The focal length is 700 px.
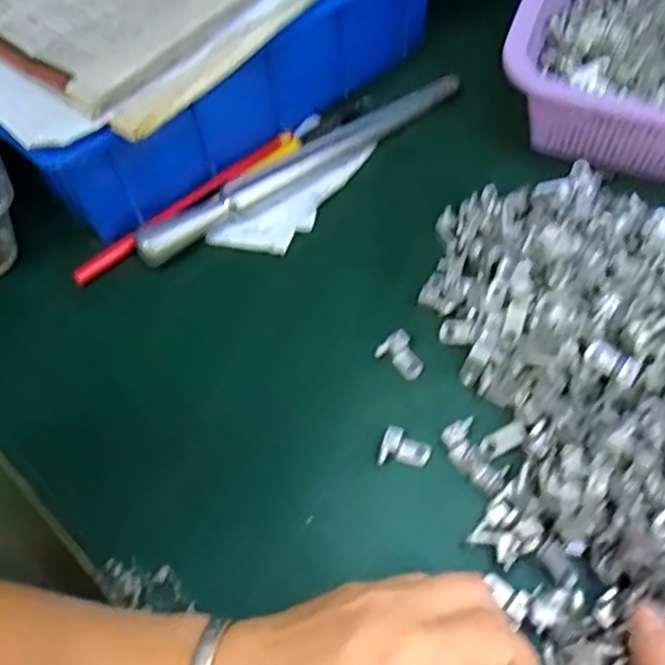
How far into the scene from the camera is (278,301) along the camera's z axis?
0.406 m

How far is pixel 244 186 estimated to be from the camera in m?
0.421

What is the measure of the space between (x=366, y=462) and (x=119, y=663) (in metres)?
0.146

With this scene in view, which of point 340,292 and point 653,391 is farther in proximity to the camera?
point 340,292

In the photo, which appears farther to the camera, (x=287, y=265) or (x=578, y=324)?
(x=287, y=265)

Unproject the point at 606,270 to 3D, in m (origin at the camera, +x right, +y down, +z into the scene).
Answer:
(0.139, -0.031, 0.356)

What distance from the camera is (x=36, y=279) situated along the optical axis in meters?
0.417

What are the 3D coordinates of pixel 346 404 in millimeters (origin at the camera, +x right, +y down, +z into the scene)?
(7, 38, 369)

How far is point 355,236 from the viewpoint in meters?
0.425

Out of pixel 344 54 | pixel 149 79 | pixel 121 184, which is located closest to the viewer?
pixel 149 79

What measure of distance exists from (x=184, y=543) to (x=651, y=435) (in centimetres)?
21.9

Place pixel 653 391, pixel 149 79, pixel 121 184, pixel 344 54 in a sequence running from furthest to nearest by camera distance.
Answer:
pixel 344 54, pixel 121 184, pixel 149 79, pixel 653 391

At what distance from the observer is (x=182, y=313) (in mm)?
401

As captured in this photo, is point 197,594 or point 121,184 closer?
point 197,594

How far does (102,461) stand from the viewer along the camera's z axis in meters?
0.370

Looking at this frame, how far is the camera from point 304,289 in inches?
16.20

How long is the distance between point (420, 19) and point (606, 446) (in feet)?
1.038

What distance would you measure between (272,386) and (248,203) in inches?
4.57

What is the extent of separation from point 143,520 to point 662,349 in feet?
0.858

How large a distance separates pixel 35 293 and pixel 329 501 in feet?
0.712

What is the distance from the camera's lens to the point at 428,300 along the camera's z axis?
15.18 inches

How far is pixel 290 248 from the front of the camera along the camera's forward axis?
42.3 centimetres

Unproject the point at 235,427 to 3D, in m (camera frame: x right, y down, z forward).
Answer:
(-0.051, 0.050, 0.369)
